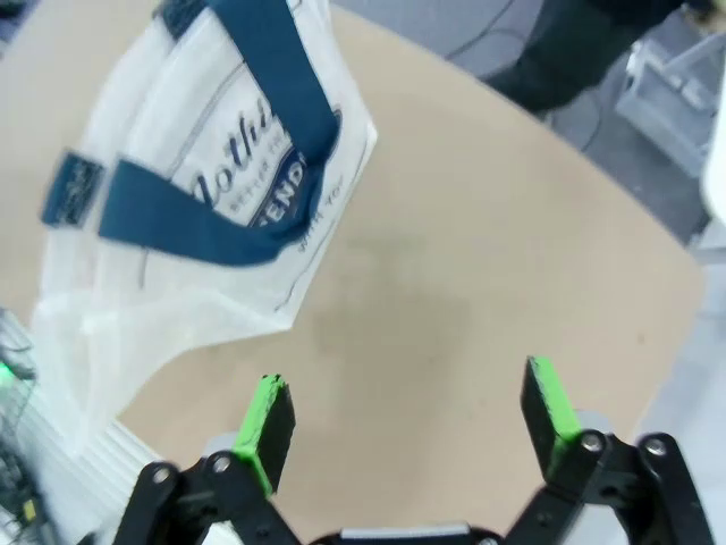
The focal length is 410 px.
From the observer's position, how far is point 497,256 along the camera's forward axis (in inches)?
17.80

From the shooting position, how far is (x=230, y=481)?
8.6cm

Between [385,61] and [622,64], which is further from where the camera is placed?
[622,64]

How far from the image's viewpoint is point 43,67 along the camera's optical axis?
0.435 metres

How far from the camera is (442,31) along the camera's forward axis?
141.9 cm

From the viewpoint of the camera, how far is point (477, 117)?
45.1 centimetres

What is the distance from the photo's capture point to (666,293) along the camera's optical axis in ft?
1.502

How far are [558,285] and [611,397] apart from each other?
17.5 cm

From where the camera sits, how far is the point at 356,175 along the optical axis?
1.451 ft

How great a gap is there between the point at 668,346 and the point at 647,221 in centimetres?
17.7

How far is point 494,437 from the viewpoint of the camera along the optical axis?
0.454 m

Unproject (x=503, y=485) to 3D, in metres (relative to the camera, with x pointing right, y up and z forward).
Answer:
(0.175, -0.258, 0.455)

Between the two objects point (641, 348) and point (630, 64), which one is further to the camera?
point (630, 64)

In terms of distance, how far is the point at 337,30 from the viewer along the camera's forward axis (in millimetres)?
447

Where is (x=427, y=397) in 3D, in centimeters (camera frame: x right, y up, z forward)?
(7.1, -13.3, 45.2)

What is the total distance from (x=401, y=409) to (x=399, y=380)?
3.4cm

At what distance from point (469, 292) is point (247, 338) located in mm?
254

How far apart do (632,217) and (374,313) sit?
361mm

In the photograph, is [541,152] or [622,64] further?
[622,64]

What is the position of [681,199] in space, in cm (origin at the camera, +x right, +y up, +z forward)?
(143.0, 36.7, 143.9)

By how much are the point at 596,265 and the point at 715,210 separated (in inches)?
10.56
